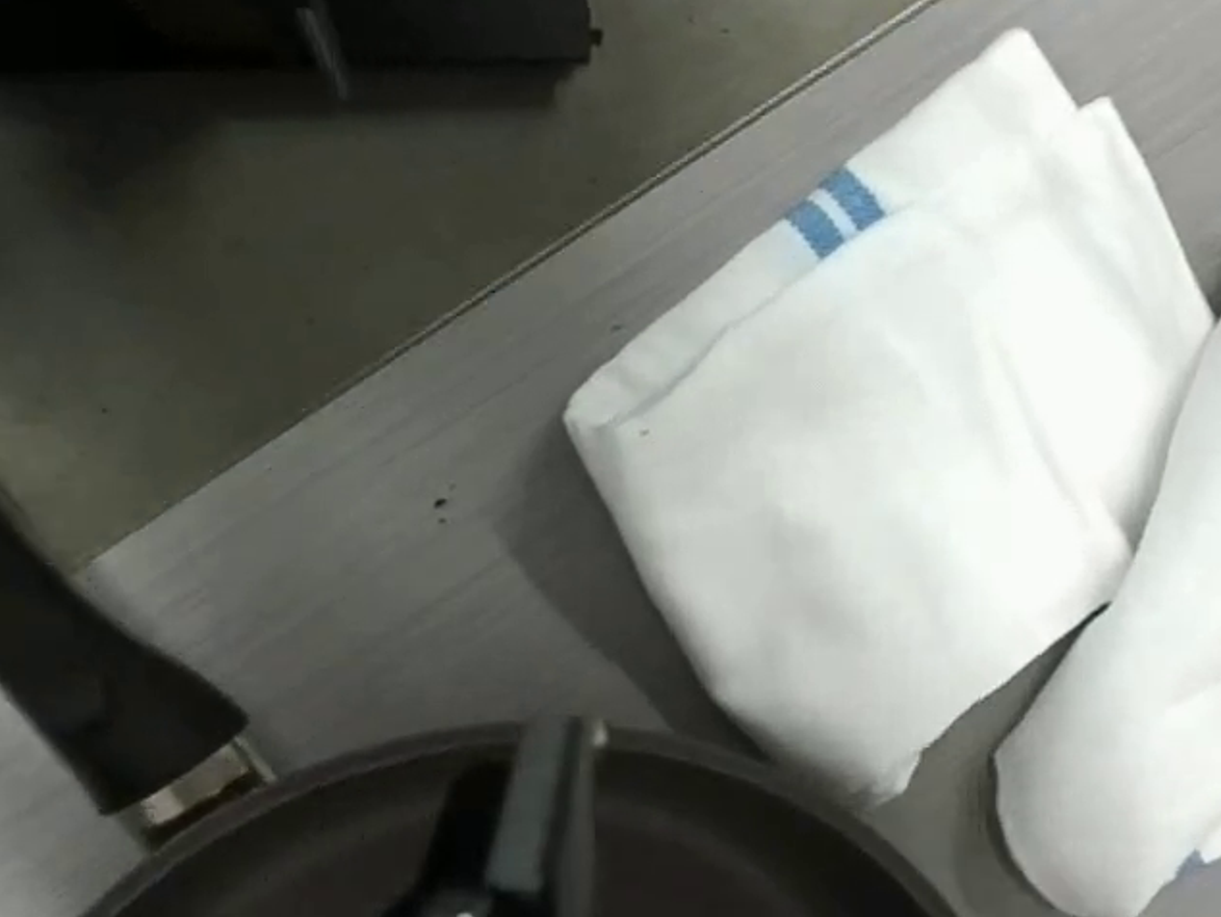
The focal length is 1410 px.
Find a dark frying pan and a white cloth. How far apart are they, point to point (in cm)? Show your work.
Dark frying pan: at (757, 894), depth ≈ 46.0 cm
White cloth: at (869, 438), depth ≈ 42.8 cm
Difference in the image plane ≈ 14.8 cm
Depth difference = 46.0 - 42.8 = 3.2 cm
Straight-line distance = √(difference in the image plane² + depth difference²) = √(14.8² + 3.2²) = 15.1 cm
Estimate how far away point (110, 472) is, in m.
1.31
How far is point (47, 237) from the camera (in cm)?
125.9
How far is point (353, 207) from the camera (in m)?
1.30
